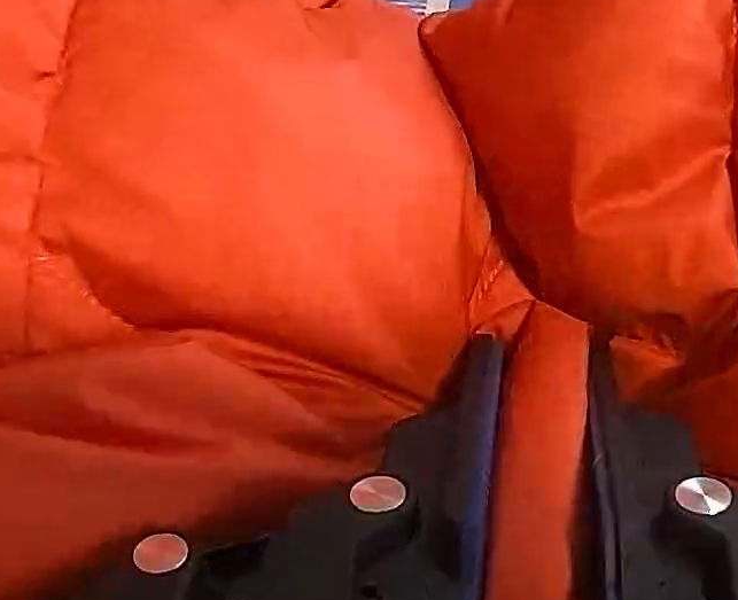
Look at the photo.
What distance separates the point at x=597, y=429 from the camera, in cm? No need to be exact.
~9 cm

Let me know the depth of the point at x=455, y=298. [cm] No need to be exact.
~12 cm

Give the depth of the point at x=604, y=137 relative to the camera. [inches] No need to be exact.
~4 in

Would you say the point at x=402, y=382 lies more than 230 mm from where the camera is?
nope

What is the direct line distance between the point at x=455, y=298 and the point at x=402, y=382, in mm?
~16 mm

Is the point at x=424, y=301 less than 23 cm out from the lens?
yep

